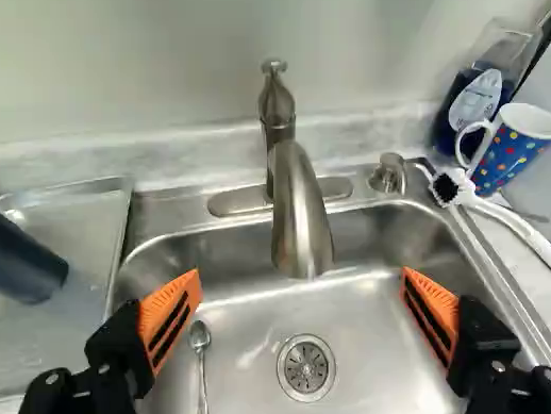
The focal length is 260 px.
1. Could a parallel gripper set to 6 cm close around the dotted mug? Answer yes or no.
No.
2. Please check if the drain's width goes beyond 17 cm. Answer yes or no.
No.
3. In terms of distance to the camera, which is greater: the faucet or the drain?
The drain.
